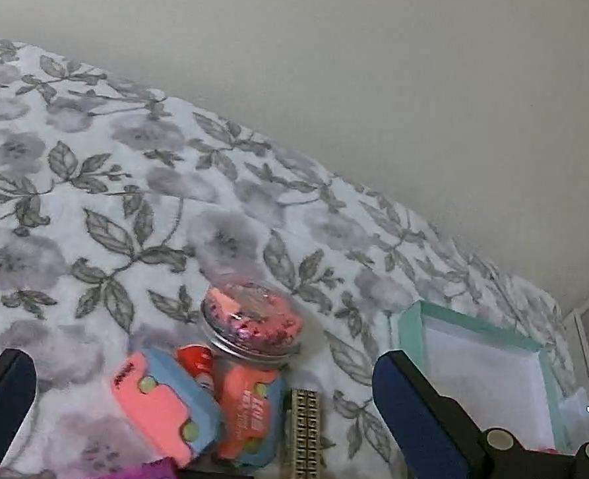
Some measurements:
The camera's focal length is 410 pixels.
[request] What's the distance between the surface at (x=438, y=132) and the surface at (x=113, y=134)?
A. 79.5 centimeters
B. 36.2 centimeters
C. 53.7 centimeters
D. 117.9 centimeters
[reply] B
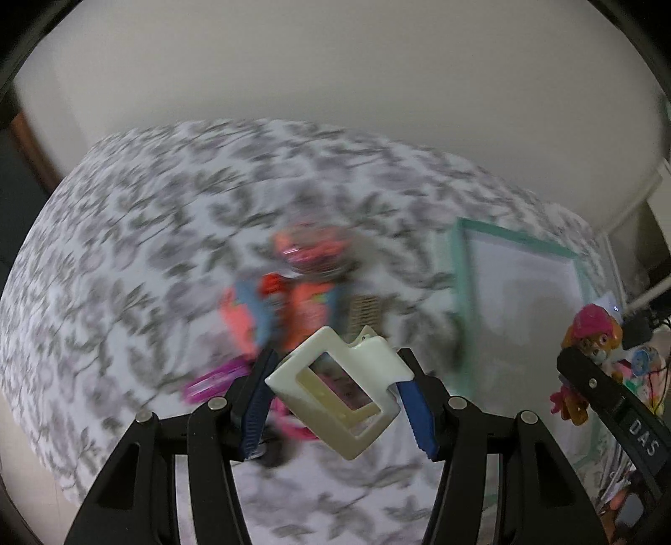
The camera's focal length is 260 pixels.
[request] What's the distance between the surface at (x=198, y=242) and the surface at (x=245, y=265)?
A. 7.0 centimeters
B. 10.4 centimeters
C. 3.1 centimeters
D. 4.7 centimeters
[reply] A
